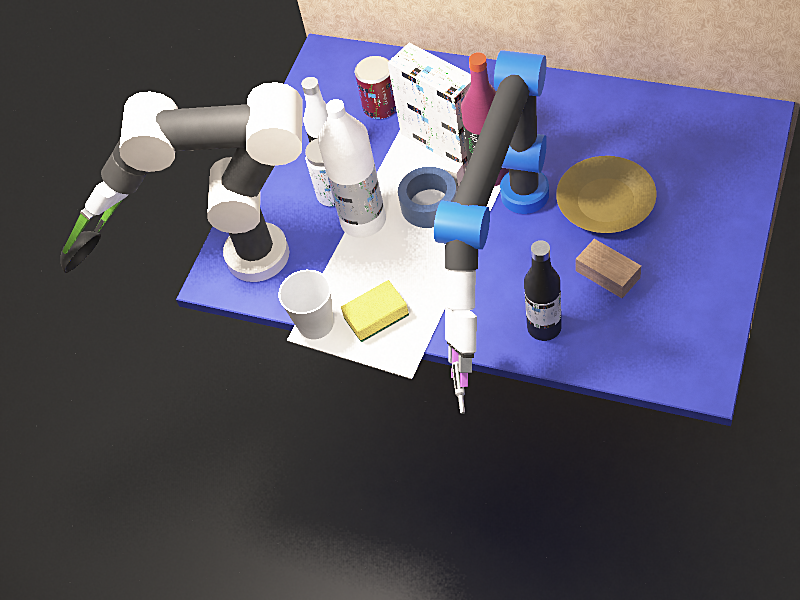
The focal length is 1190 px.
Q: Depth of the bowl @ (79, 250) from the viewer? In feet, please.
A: 7.3ft
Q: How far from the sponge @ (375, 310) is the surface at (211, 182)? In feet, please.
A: 1.2ft
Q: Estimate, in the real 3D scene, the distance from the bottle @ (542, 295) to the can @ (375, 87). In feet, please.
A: 2.0ft
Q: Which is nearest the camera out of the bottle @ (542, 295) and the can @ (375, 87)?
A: The bottle
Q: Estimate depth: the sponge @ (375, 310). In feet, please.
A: 6.8ft
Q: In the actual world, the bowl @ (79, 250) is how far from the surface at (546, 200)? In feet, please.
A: 2.9ft
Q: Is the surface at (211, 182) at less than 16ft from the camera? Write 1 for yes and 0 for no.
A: 1
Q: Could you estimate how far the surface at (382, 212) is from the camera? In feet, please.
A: 7.2ft
